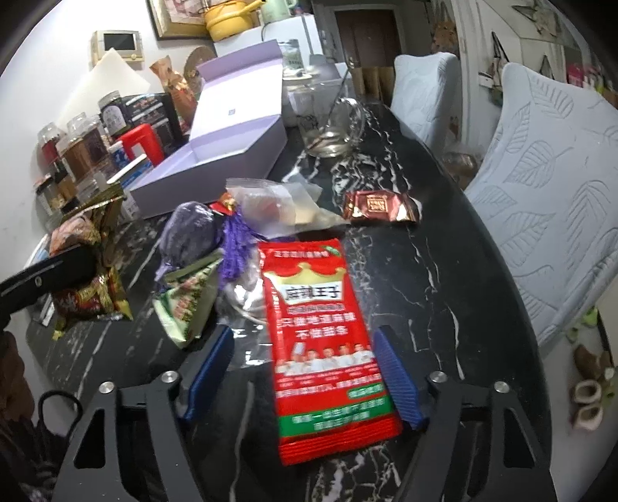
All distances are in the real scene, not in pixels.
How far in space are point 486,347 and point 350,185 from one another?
0.214m

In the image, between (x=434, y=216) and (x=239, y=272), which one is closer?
(x=239, y=272)

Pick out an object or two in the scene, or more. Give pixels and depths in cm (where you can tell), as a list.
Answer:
- purple pouch (193, 236): 17.0 cm
- green packet (189, 301): 14.9 cm
- flat red snack packet (317, 332): 11.7 cm
- clear bag (270, 209)
- small brown packet (381, 207): 19.8 cm

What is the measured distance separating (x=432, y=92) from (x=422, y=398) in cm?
71.8

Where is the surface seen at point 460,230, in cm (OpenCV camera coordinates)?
(13.7, -2.9, 17.5)

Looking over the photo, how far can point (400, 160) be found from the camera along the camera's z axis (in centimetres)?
28.4

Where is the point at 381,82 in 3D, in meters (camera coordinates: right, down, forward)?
(0.380, -0.889, 0.873)

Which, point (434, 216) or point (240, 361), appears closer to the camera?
point (240, 361)

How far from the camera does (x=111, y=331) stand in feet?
0.567

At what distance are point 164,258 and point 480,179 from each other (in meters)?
0.592

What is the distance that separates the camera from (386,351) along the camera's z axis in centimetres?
9.7

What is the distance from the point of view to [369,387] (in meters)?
0.099

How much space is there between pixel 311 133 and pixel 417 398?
0.333 m

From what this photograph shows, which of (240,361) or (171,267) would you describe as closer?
(240,361)

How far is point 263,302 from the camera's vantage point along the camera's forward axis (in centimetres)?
14.3

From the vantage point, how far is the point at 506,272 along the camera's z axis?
5.36 inches

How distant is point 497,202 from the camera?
1.135 ft

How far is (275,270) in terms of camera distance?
0.143 m
